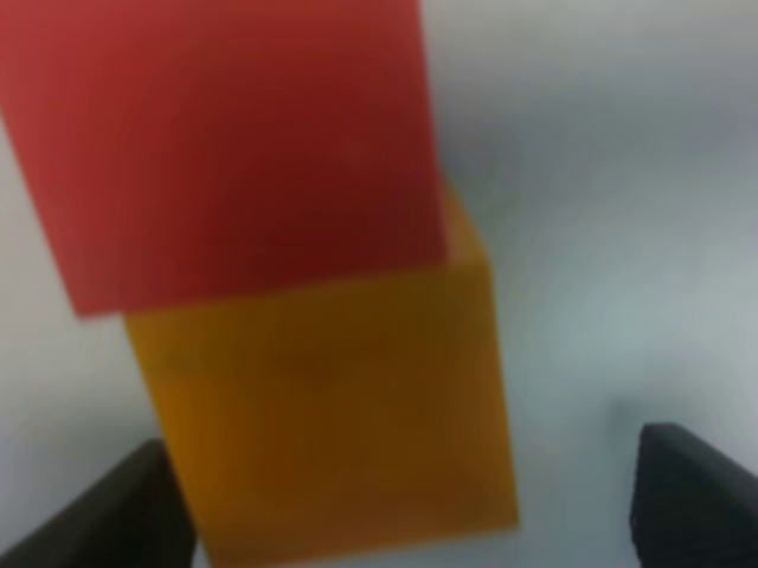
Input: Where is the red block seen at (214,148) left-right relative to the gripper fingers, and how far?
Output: 2.2 centimeters to the left or so.
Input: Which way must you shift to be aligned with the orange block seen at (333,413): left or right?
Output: Easy: left.
